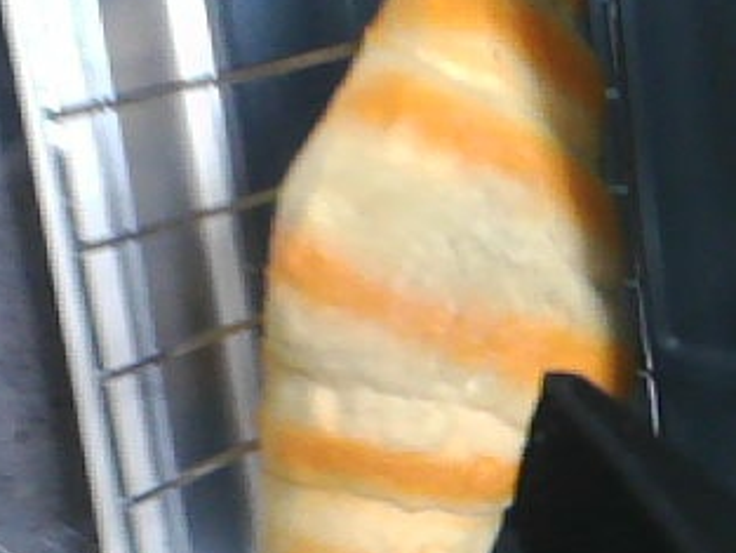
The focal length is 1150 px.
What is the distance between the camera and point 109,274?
0.789 ft

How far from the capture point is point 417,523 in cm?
24.2

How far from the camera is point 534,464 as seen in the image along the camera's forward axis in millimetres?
117

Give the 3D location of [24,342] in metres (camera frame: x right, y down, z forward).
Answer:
(-0.082, 0.016, 0.273)

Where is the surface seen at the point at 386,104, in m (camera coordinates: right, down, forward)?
(0.004, -0.033, 0.223)

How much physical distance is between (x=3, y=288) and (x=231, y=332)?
0.054m

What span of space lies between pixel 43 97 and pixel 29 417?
88mm

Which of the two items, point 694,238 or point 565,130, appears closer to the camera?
point 565,130

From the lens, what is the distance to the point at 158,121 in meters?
0.251

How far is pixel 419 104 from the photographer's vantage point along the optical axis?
224mm

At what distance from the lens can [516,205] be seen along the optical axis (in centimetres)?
22.7

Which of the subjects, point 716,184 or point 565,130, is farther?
point 716,184

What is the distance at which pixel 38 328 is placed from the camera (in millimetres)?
273

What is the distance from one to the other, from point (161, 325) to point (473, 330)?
0.070m

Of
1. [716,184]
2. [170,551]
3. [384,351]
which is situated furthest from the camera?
[716,184]

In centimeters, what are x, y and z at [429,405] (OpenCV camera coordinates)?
(1.1, 2.4, 22.8)

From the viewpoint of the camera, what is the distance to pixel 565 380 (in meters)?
0.118

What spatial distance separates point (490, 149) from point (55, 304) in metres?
0.114

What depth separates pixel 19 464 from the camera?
27.7cm

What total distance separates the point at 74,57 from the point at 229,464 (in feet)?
0.314

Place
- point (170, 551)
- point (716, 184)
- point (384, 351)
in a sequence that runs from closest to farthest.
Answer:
1. point (384, 351)
2. point (170, 551)
3. point (716, 184)

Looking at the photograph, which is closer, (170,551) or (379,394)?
(379,394)

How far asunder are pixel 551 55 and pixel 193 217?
85 mm
